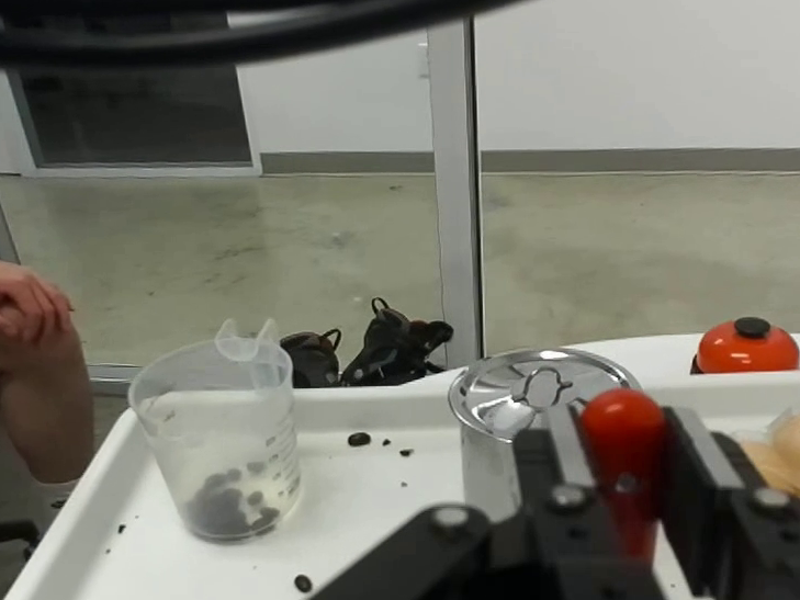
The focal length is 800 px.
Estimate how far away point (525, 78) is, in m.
3.052
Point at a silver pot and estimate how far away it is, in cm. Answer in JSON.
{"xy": [525, 382], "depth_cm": 42.1}
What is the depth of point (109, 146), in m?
3.279
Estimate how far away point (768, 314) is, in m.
2.214
